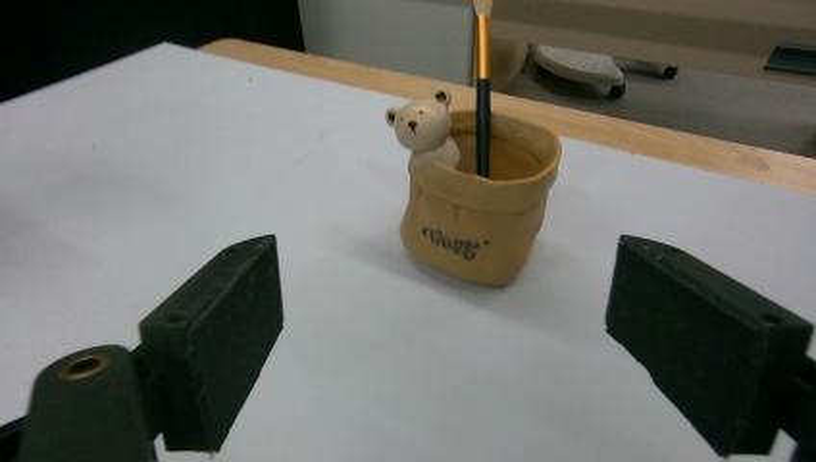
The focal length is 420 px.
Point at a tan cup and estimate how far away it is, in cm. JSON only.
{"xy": [474, 216], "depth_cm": 20.8}
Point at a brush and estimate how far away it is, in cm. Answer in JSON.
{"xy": [484, 104], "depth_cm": 22.4}
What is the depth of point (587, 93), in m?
1.798
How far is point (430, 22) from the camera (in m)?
1.426
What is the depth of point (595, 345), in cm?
21.4
